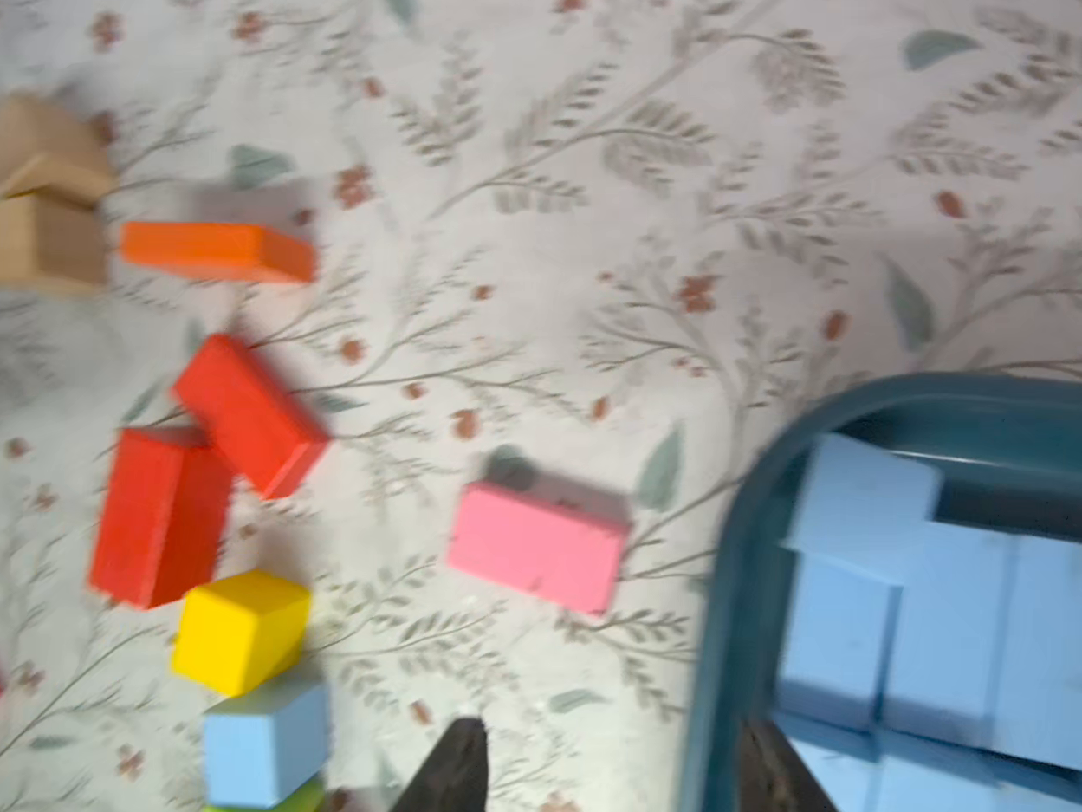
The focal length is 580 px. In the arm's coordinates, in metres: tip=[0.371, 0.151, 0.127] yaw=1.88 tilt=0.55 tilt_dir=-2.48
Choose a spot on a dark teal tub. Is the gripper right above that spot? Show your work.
Dark teal tub: pixel (715, 637)
Where the gripper would land: (683, 596)
Offset right in the picture ≈ 0.014 m
Offset up in the picture ≈ 0.007 m (as if seen from straight overhead; perspective puts the point's pixel below the landing spot)
Picture right, in the arm's axes = (cos(yaw), sin(yaw)) = (cos(1.88), sin(1.88)) = (-0.304, 0.953)
Picture up, in the arm's axes = (-sin(yaw), cos(yaw)) = (-0.953, -0.304)
Move = offset right * picture right + offset up * picture up = 0.014 * (-0.304, 0.953) + 0.007 * (-0.953, -0.304) = (-0.011, 0.011) m
Goal = tip + move = (0.371, 0.151) + (-0.011, 0.011) = (0.360, 0.162) m
Distance to move = sqrt((-0.011)^2 + 0.011^2) = 0.016 m
Lined up (within 0.02 m)? 0.016 < 0.02, so yes
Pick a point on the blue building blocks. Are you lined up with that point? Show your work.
Blue building blocks: pixel (1030, 637)
Where the gripper would land: (683, 596)
Offset right in the picture ≈ 0.101 m
Offset up in the picture ≈ -0.002 m
Picture right, in the arm's axes = (cos(yaw), sin(yaw)) = (cos(1.88), sin(1.88)) = (-0.304, 0.953)
Picture up, in the arm's axes = (-sin(yaw), cos(yaw)) = (-0.953, -0.304)
Move = offset right * picture right + offset up * picture up = 0.101 * (-0.304, 0.953) + (-0.002) * (-0.953, -0.304) = (-0.029, 0.097) m
Goal = tip + move = (0.371, 0.151) + (-0.029, 0.097) = (0.342, 0.248) m
Distance to move = sqrt((-0.029)^2 + 0.097^2) = 0.101 m
Lined up (within 0.02 m)? 0.101 >= 0.02, so no
